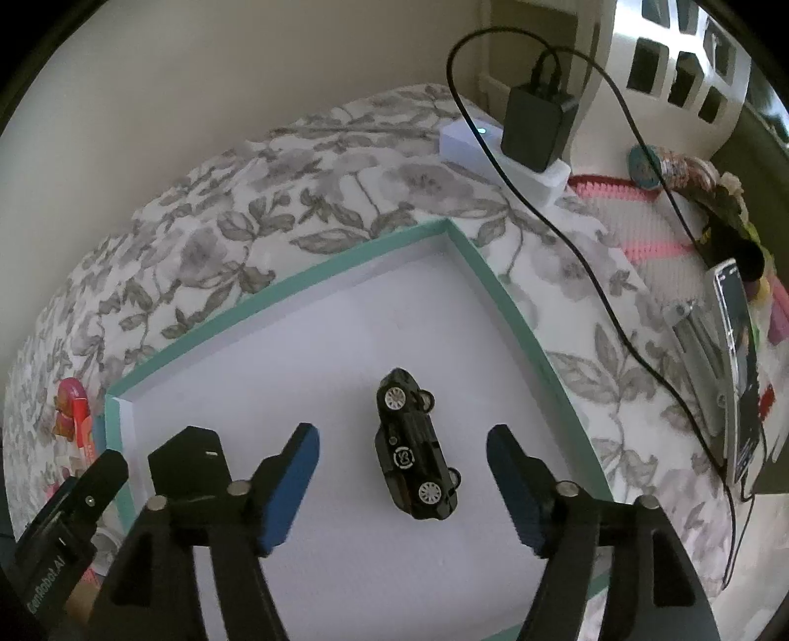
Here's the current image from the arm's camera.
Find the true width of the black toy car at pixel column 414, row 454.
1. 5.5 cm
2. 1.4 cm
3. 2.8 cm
3
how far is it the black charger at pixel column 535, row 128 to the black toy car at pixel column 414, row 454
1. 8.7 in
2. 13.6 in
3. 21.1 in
1
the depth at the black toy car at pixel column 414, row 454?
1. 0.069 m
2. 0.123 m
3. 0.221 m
2
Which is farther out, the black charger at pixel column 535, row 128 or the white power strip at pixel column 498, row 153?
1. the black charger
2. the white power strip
2
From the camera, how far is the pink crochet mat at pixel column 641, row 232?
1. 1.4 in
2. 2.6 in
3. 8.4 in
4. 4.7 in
3
